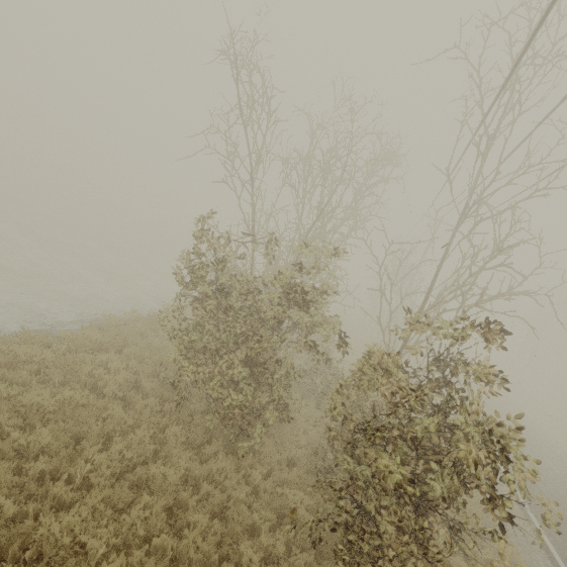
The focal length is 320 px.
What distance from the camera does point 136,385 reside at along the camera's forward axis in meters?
9.83

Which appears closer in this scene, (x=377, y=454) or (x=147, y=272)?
(x=377, y=454)

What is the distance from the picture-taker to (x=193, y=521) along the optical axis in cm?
606

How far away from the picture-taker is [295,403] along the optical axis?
8245 millimetres

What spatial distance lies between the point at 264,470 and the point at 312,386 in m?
6.15

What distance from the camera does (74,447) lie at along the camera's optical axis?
6.96m

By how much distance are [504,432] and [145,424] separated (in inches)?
267

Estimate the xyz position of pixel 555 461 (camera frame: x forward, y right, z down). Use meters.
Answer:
(17.39, 14.97, 9.79)

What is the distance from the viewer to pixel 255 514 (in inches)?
266

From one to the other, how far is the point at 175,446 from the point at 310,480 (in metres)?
3.49

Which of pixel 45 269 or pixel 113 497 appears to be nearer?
pixel 113 497

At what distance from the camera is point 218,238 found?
26.5 ft

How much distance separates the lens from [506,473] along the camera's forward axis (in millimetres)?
3612

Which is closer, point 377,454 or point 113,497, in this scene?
point 377,454

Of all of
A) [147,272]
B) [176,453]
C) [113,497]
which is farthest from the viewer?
[147,272]

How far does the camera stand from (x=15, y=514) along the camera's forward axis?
5.24m

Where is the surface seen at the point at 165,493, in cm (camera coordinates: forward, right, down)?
(658, -238, 425)

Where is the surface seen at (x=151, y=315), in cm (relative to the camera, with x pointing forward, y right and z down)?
(1409, -569, 141)

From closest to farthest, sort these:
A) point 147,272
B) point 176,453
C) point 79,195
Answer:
point 176,453, point 147,272, point 79,195

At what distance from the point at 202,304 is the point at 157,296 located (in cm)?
1140

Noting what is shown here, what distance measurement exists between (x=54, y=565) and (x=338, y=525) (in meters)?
4.30
